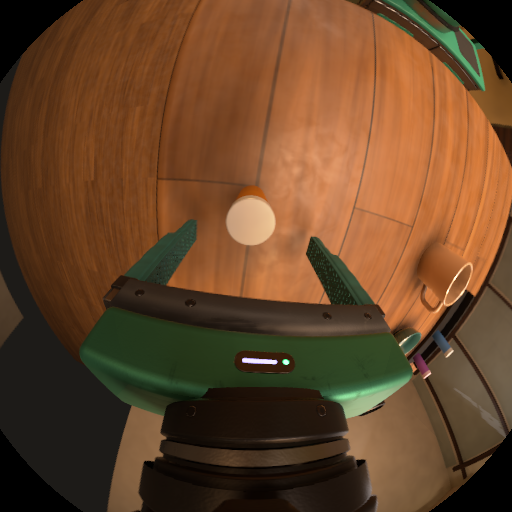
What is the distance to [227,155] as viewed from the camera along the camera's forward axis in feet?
0.618

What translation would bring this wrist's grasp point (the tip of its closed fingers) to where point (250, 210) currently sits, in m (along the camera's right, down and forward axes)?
(-0.001, -0.009, -0.086)

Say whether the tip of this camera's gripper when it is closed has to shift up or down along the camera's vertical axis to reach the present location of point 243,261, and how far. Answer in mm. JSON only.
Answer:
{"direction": "down", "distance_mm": 28}

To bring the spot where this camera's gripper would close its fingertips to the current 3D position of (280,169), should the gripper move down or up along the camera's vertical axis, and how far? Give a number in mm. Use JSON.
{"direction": "up", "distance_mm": 78}

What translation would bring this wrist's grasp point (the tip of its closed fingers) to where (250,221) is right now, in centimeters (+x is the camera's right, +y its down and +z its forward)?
(-0.1, -0.2, -8.3)

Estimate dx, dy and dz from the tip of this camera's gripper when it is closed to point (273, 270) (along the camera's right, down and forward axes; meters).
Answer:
(0.027, 0.041, 0.052)

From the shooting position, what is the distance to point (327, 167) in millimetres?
194

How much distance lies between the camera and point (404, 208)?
21.4cm

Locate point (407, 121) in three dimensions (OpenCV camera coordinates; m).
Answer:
(0.217, -0.192, 0.152)

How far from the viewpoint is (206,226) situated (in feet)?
0.746

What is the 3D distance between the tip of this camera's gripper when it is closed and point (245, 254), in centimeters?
4.5

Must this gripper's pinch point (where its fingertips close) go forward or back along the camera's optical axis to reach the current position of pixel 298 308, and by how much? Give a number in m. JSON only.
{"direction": "back", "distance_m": 0.129}

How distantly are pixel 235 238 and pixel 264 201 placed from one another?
3.3 cm

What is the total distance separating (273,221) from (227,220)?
0.102 feet

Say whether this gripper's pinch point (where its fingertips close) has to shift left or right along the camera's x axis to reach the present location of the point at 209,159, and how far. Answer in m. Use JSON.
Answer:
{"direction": "left", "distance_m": 0.051}

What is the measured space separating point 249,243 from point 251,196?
0.033 meters

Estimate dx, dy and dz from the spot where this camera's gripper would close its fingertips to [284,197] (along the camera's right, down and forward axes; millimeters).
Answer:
(37, -49, 5)

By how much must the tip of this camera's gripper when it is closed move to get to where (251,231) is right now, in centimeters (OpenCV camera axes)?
(0.0, 0.4, -8.0)

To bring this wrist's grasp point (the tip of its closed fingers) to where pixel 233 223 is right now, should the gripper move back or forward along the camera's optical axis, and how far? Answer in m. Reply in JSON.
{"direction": "back", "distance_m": 0.083}

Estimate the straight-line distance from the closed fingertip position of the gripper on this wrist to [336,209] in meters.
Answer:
0.114
